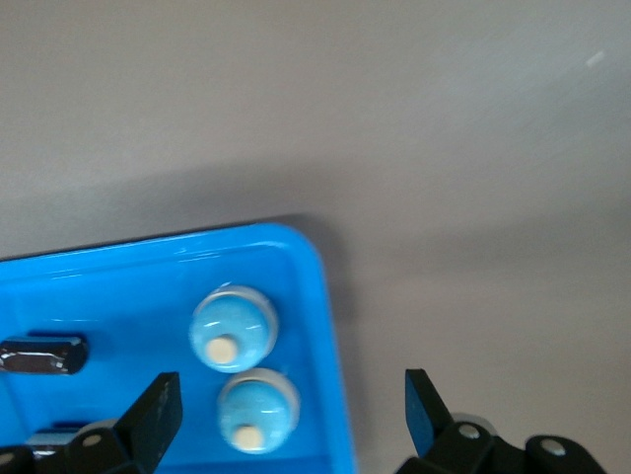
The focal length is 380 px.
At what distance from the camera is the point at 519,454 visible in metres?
0.101

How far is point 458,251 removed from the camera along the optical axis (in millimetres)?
275

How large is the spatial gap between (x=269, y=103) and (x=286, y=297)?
0.143m

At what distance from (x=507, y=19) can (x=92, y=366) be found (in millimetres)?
410

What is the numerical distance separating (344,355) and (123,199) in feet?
0.689

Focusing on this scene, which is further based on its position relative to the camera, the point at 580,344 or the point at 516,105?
the point at 580,344

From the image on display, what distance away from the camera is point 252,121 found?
10.51 inches

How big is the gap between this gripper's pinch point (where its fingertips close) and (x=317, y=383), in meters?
0.123

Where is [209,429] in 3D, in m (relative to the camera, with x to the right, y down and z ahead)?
(-0.095, 0.167, 0.333)

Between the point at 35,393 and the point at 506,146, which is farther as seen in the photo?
the point at 35,393

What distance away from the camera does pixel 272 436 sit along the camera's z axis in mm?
285

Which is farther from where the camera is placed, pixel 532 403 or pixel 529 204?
pixel 532 403

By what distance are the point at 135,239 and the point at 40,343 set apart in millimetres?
114

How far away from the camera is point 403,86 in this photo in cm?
25.2

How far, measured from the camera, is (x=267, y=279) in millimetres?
293

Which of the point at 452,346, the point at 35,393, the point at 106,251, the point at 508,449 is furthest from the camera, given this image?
the point at 35,393

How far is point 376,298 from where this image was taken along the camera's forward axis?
0.289 m

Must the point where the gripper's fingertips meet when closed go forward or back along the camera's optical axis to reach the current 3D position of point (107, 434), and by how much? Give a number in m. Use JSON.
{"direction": "back", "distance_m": 0.058}

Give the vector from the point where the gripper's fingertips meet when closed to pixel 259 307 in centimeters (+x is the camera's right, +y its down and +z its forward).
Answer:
(-3.2, -0.9, 11.7)

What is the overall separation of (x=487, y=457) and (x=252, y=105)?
0.241 metres

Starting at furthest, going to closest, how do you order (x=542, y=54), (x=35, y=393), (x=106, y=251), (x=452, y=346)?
(x=35, y=393), (x=452, y=346), (x=106, y=251), (x=542, y=54)

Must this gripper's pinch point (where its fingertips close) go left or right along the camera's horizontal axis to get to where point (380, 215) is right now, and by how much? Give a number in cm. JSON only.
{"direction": "right", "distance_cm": 5.5}

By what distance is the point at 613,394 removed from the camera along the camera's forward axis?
11.42 inches

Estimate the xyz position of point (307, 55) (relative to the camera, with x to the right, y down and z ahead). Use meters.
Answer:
(-0.007, -0.122, 0.253)

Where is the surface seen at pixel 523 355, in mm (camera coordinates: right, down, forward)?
(157, 90, 289)

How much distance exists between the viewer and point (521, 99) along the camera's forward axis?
0.247 metres

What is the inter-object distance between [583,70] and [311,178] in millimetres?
187
